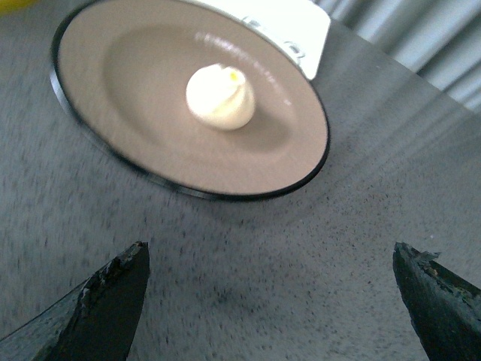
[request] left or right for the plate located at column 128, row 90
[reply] left
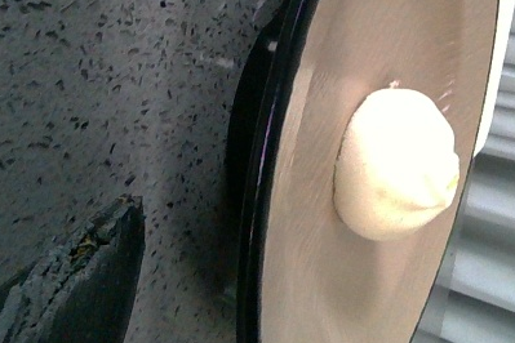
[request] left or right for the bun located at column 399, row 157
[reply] right
